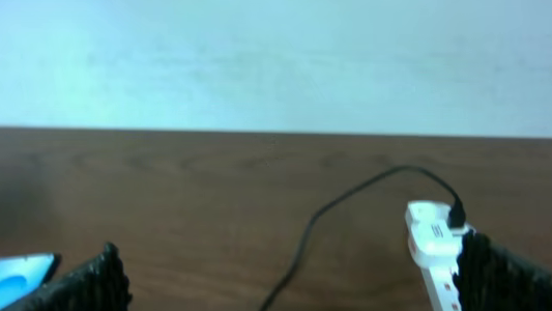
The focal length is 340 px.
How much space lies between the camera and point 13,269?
406 millimetres

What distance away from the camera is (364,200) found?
483 millimetres

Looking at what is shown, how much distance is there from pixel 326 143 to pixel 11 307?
0.563 metres

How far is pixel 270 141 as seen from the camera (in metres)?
0.621

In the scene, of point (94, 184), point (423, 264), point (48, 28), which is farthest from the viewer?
point (48, 28)

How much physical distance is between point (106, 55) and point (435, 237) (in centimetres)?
59.3

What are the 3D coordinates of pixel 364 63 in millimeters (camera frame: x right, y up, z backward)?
(149, 154, -561)

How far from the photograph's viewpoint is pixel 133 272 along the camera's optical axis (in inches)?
15.93

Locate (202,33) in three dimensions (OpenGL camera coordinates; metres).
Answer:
(-0.122, 0.203, -0.560)

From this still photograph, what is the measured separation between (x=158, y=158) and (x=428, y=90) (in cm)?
48.6

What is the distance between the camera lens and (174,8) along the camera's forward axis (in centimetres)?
54.2

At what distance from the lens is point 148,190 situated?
20.76 inches

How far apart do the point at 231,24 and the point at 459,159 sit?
0.438 meters

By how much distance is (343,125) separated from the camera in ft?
2.073

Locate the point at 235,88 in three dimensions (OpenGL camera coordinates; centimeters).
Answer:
(-7.3, 12.1, -61.0)

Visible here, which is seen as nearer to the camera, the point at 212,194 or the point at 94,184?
the point at 212,194

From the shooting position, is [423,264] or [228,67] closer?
[423,264]

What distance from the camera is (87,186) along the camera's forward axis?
542 millimetres

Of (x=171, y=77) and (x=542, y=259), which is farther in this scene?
(x=171, y=77)

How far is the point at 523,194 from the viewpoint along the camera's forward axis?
0.476m

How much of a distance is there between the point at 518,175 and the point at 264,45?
45.3 cm

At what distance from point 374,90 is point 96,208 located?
0.485 meters

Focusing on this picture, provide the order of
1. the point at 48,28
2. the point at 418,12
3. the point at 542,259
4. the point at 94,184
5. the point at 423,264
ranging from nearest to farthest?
1. the point at 423,264
2. the point at 542,259
3. the point at 418,12
4. the point at 94,184
5. the point at 48,28
